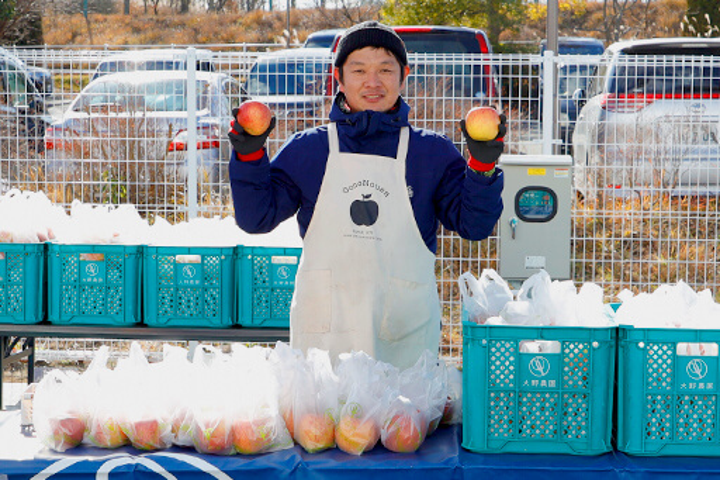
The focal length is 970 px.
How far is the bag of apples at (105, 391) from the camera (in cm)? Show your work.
Endpoints: (105, 346), (105, 447)
True span ≈ 28.9 cm
Span in pixels = 447 - 346 = 101 px
Distance = focal length * true span / span in pixels = 970 * 28.9 / 101 = 277.6 cm
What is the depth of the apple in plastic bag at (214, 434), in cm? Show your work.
Endpoints: (193, 436), (231, 437)
True span ≈ 10.4 cm
Span in pixels = sqrt((231 - 193)^2 + (437 - 436)^2) = 38 px
Distance = focal length * true span / span in pixels = 970 * 10.4 / 38 = 265.5 cm
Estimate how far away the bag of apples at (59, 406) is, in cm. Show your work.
Endpoints: (58, 370), (58, 452)
True span ≈ 23.6 cm
Span in pixels = 452 - 370 = 82 px
Distance = focal length * true span / span in pixels = 970 * 23.6 / 82 = 279.2 cm
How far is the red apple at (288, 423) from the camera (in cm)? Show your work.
Endpoints: (284, 410), (293, 438)
True span ≈ 8.4 cm
Span in pixels = sqrt((293 - 284)^2 + (438 - 410)^2) = 29 px
Distance = focal length * true span / span in pixels = 970 * 8.4 / 29 = 281.0 cm
